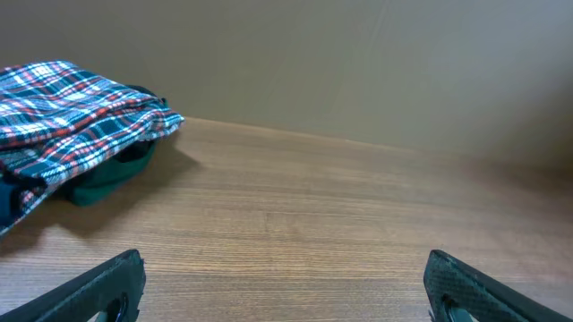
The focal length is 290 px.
If a curtain were drawn across the photo starting from the left edge, would the checked garment at (72,107) be hidden before the centre is? Yes
To push the checked garment at (72,107) off the farther of the photo's left and right edges, which side of it do I poke, right or left? Left
To get the dark green garment at (112,174) centred in the shot as soon as possible, should the camera turn right or left? Left
